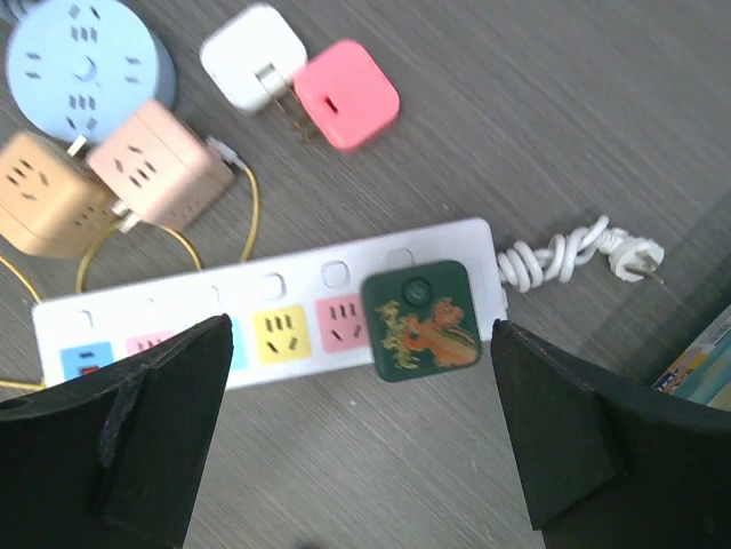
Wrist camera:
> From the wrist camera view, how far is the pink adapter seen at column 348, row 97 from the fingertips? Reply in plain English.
About 8.2 inches straight-line.
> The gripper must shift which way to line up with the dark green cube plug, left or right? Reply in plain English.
Easy: right.
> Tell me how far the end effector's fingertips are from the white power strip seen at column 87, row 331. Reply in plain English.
The white power strip is 8.8 inches away.
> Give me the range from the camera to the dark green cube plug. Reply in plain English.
9.0 inches from the camera.
